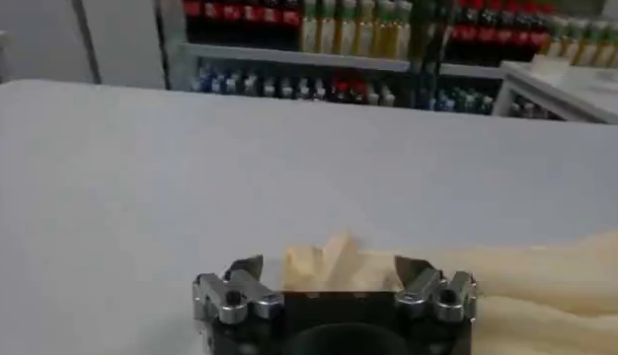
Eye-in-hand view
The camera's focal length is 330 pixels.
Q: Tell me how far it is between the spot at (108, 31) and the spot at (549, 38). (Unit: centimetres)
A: 206.3
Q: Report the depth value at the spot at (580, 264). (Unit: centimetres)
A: 28.0
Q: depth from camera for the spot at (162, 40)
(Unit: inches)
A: 44.2
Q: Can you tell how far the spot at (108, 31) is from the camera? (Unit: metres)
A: 1.718
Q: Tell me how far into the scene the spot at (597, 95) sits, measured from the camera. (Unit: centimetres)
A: 84.4
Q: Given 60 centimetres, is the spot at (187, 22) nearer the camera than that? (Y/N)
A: N.
